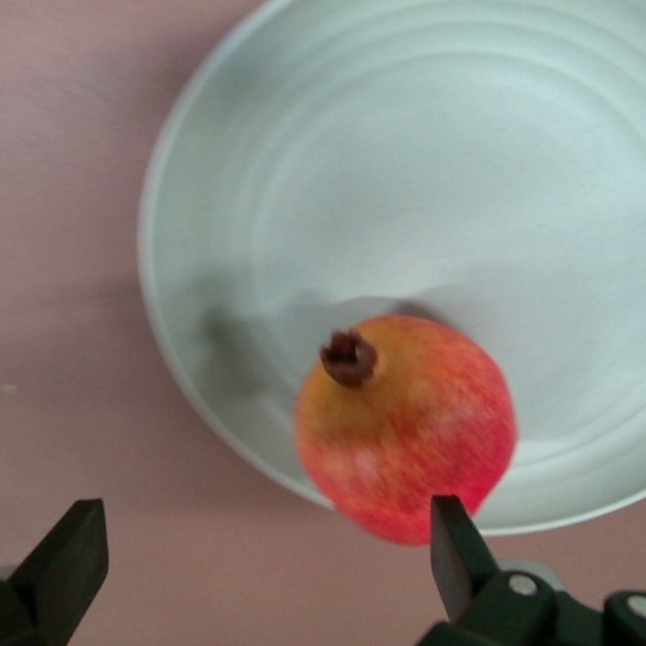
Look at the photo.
(1) How does the arm need to move the fingertips, in the gripper frame, to reach the green plate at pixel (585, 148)? (in inches)
Solution: 4.1in to the right, 4.3in up and 1.1in forward
(2) Please say whether the apple lies to the right of the robot's hand.
Solution: Yes
